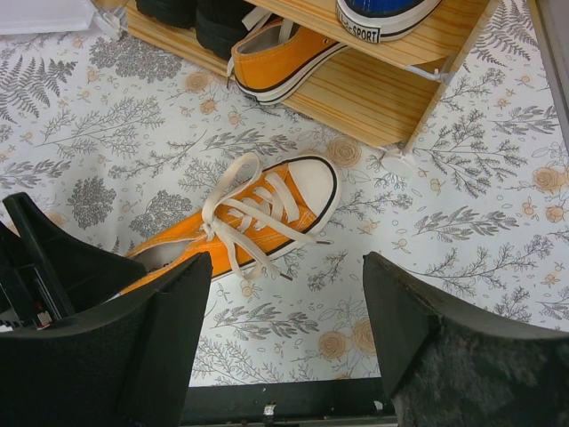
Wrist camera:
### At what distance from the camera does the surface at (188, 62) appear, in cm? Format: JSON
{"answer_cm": 44.1}

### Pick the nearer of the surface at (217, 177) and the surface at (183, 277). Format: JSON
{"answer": "surface at (183, 277)"}

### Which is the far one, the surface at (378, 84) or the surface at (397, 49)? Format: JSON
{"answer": "surface at (378, 84)"}

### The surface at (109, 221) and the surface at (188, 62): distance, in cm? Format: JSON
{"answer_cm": 22.2}

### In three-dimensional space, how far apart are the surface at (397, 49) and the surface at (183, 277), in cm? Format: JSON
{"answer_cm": 22.8}

